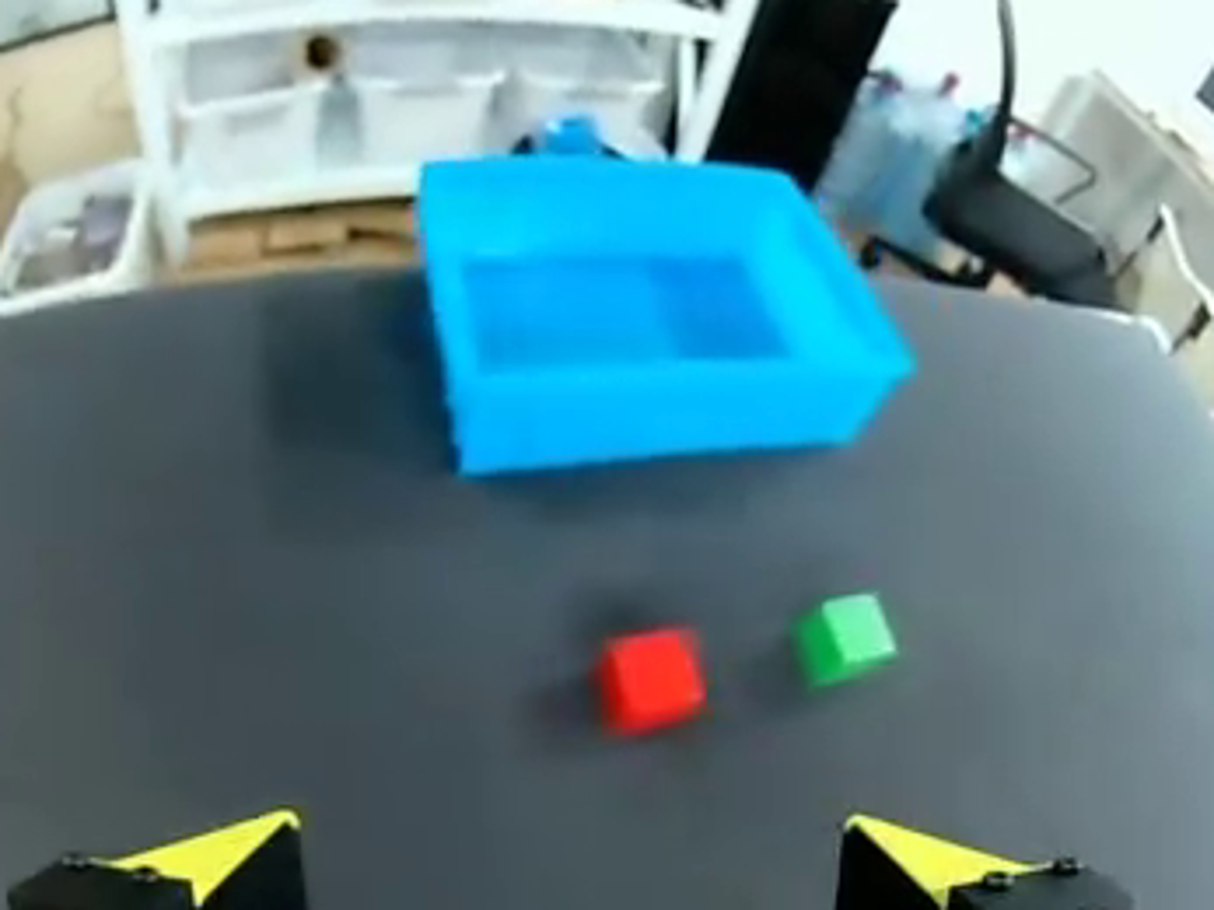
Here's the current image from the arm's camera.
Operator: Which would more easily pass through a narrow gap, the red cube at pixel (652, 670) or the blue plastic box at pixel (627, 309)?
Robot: the red cube
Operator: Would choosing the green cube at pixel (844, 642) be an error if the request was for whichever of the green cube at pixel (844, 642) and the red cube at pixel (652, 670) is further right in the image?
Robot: no
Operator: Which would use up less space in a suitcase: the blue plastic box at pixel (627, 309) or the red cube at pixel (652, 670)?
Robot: the red cube
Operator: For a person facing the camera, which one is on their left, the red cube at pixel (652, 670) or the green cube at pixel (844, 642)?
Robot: the green cube
